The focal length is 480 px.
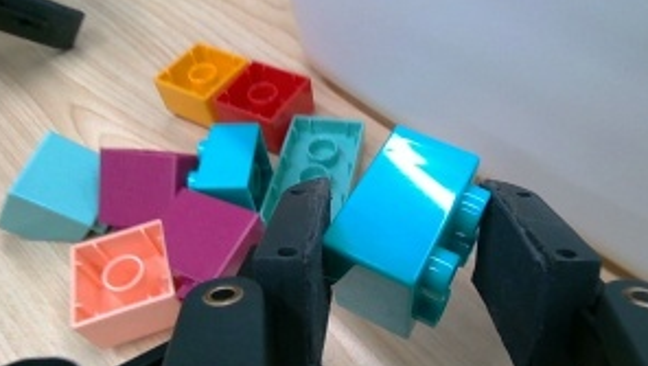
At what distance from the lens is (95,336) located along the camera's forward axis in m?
0.155

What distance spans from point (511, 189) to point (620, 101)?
50 mm

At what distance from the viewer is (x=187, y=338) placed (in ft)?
0.205

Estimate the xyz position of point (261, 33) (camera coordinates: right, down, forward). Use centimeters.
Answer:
(-3.5, -8.5, 28.0)

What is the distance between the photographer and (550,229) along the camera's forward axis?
0.078 metres

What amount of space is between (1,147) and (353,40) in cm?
17.6

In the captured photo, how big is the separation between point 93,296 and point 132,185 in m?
0.043

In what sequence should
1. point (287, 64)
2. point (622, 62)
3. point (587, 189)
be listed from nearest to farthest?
point (622, 62) < point (587, 189) < point (287, 64)

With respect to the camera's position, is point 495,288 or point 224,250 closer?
point 495,288

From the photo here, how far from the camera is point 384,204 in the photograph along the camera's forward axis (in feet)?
0.314

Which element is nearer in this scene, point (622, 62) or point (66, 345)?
point (622, 62)

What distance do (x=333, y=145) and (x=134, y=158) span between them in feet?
0.253

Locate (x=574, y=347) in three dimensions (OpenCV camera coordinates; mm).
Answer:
(40, 26, 72)

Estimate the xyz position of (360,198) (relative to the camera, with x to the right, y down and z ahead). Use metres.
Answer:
(0.008, 0.003, 0.097)

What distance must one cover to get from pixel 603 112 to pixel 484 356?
84mm

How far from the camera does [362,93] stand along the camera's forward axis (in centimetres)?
21.3

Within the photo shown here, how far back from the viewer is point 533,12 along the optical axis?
12.2cm

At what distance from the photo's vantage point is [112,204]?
186 mm

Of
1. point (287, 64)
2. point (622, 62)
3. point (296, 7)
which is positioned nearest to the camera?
point (622, 62)

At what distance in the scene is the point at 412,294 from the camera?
3.42 inches

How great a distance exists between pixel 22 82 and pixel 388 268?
0.262 metres

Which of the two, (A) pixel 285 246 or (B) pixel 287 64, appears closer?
(A) pixel 285 246

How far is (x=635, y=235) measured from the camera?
13.9cm
